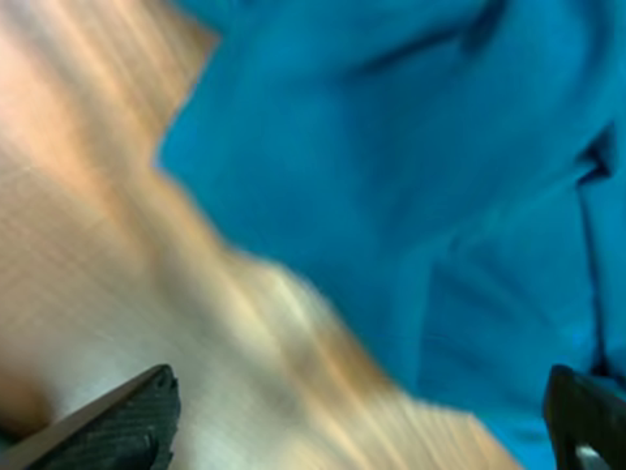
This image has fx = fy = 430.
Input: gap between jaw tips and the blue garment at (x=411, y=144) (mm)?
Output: 177 mm.
